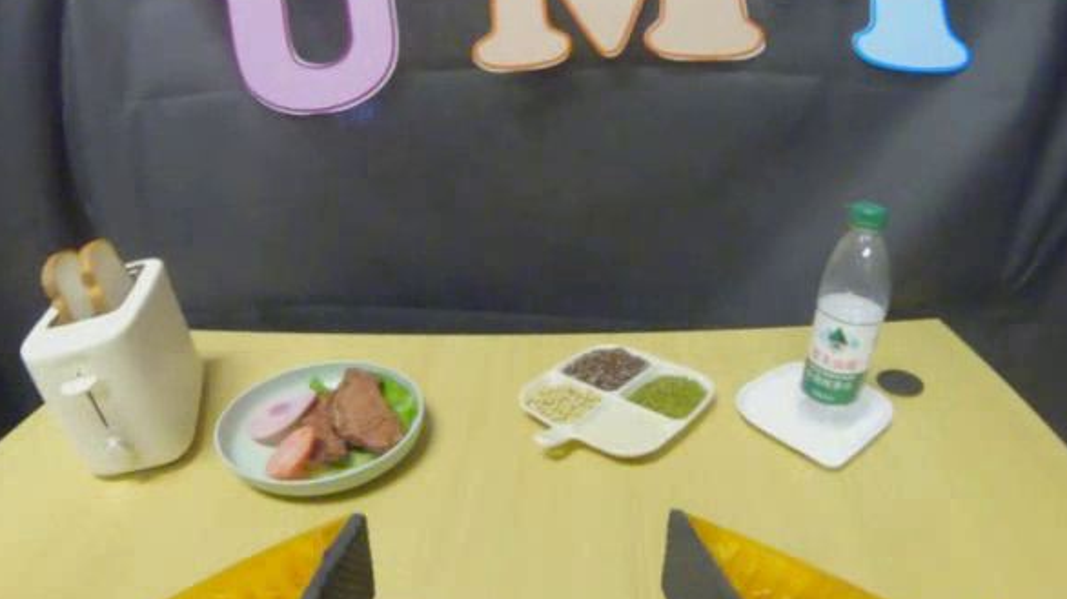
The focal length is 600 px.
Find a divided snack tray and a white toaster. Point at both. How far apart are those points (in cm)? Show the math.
Divided snack tray: pixel (607, 423), depth ≈ 53.5 cm
White toaster: pixel (113, 359), depth ≈ 43.7 cm
Difference in the image plane ≈ 44.6 cm
Depth difference = 53.5 - 43.7 = 9.8 cm
Total distance = √(difference in the image plane² + depth difference²) = √(44.6² + 9.8²) = 45.7 cm
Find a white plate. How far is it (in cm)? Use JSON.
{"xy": [243, 450], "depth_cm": 52.1}
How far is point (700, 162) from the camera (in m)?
0.710
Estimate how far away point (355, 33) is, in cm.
68.5
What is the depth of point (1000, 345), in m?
0.665
